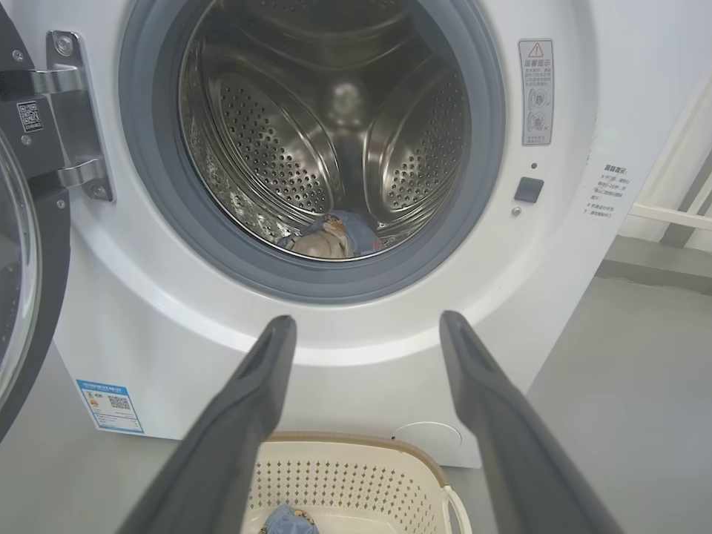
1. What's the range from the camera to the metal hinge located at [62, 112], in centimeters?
28.4 cm
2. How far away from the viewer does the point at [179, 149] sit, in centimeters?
35.2 cm
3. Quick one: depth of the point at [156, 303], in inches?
15.4 in
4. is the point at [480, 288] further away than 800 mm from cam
nope
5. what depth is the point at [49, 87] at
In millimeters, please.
270 mm
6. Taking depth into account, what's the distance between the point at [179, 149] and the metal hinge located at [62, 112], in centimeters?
9.1 cm
